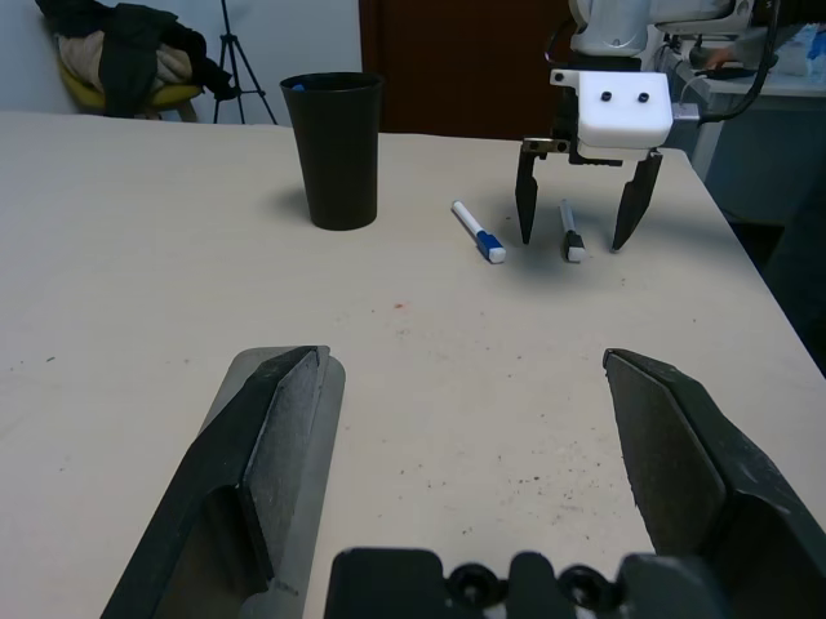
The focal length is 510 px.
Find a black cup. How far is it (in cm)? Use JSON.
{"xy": [333, 108], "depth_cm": 37.4}
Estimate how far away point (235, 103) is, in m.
2.272
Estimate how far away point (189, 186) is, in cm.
53.4
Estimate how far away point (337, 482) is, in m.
0.223
